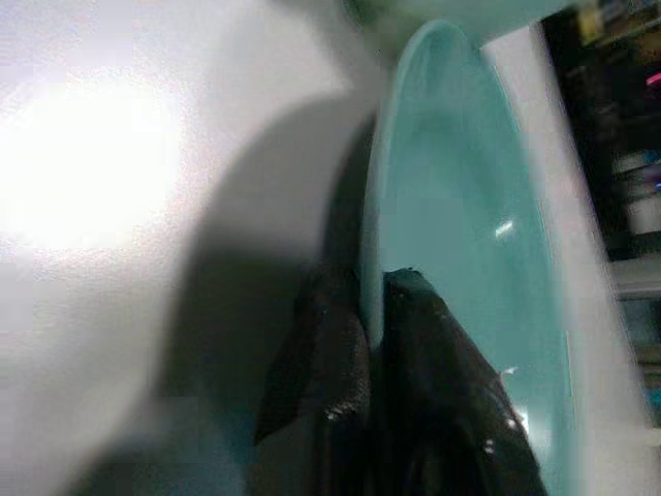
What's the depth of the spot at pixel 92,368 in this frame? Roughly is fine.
7 cm

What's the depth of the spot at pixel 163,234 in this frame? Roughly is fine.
8 cm

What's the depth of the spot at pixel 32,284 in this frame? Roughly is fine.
7 cm

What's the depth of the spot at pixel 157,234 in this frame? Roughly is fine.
8 cm

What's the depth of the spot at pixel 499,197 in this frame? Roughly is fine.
20 cm

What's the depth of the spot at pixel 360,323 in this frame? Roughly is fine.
7 cm

